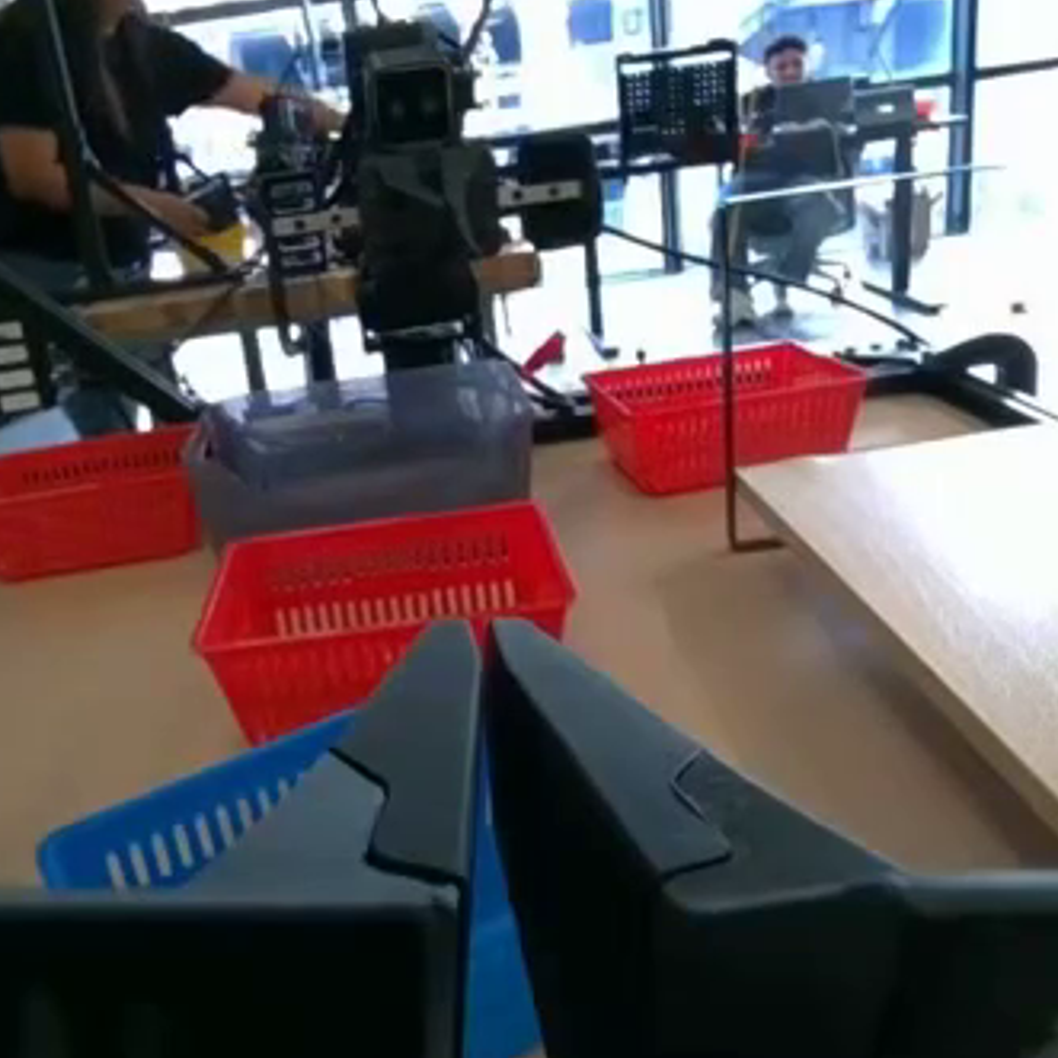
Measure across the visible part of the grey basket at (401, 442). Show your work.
Real size ~ 18.6 cm
Opposite edges: (188, 479), (532, 423)
Apparent size = sqrt((532 - 188)**2 + (479 - 423)**2) = 349 px
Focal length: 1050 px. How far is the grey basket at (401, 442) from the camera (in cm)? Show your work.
Depth = focal length * real size / apparent size = 1050 * 18.6 / 349 = 56.0 cm
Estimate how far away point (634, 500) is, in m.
0.617
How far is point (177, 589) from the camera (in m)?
0.589
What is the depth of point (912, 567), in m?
0.415
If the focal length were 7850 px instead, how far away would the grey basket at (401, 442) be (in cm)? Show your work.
Depth = focal length * real size / apparent size = 7850 * 18.6 / 349 = 418.4 cm
